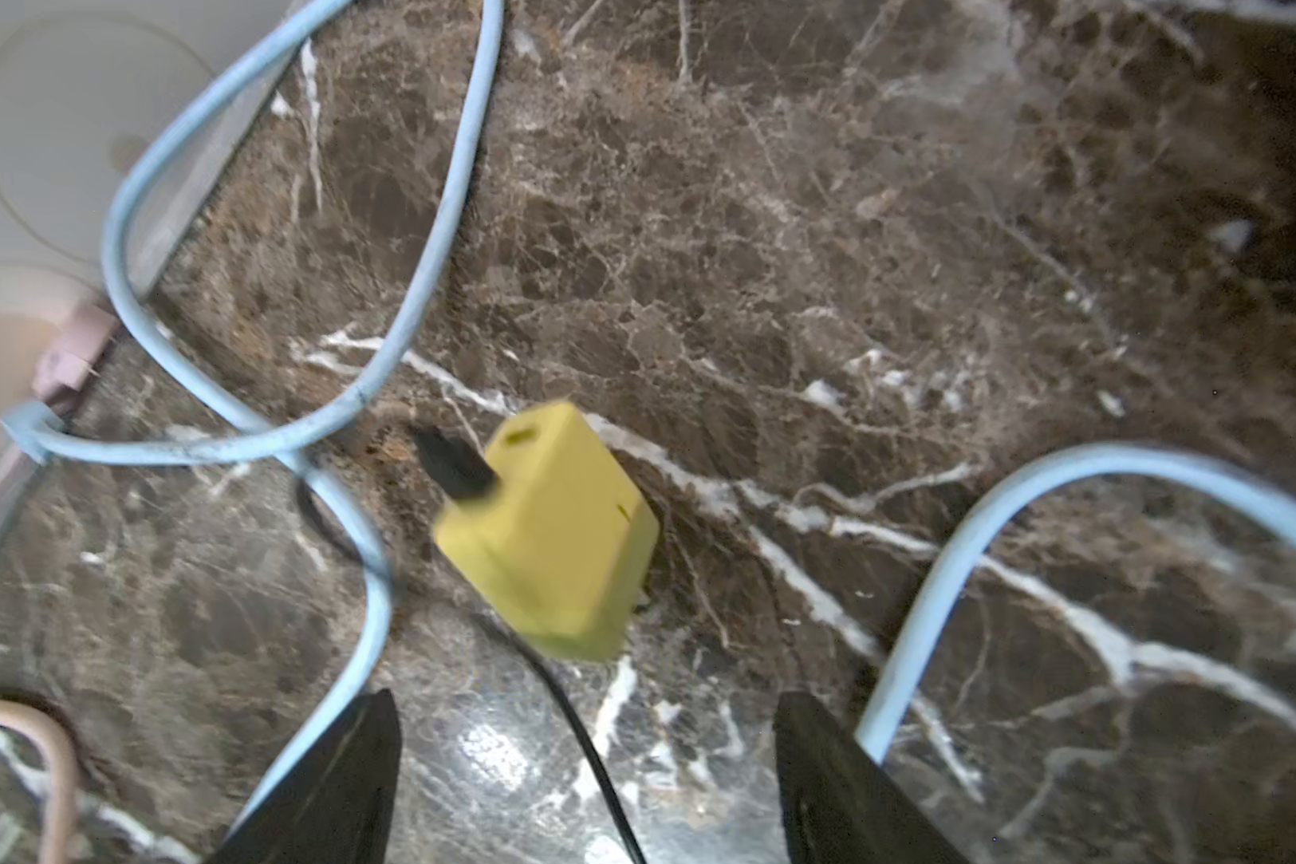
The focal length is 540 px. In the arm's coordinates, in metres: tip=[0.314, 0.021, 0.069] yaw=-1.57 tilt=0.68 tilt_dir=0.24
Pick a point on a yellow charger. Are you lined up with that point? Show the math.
Yellow charger: at (550, 531)
Going straight down, the gripper lands at: (619, 649)
Offset right in the image ~ -0.010 m
Offset up in the image ~ 0.031 m
Image right, in the arm's axes = (cos(yaw), sin(yaw)) = (cos(-1.57), sin(-1.57)) = (0.001, -1.000)
Image up, in the arm's axes = (-sin(yaw), cos(yaw)) = (1.000, 0.001)
Move = offset right * image right + offset up * image up = -0.010 * (0.001, -1.000) + 0.031 * (1.000, 0.001) = (0.031, 0.010) m
Target = tip + move = (0.314, 0.021) + (0.031, 0.010) = (0.345, 0.031) m
Length of the move = sqrt(0.031**2 + 0.010**2) = 0.033 m
Lined up (within 0.02 m)? 0.033 >= 0.02, so no
